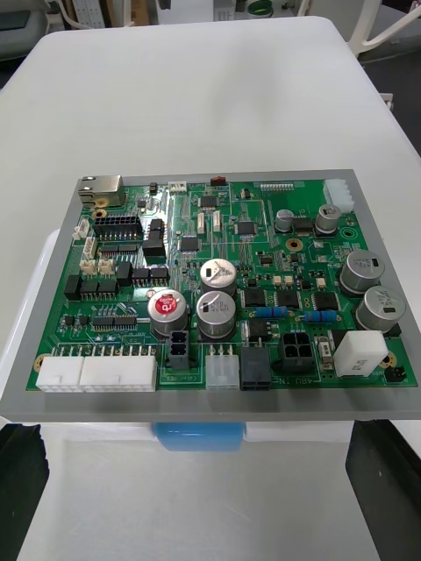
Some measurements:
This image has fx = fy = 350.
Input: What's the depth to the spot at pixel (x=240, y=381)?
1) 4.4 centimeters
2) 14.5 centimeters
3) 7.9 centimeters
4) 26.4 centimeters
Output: 2
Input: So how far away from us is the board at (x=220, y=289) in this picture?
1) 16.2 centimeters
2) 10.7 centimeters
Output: 1
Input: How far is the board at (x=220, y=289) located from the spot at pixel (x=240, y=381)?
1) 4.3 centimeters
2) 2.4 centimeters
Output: 1
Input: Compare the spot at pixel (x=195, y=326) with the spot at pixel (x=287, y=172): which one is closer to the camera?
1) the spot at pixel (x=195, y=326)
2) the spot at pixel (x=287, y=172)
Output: 1
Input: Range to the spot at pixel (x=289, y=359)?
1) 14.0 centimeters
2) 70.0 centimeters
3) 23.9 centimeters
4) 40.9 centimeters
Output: 1
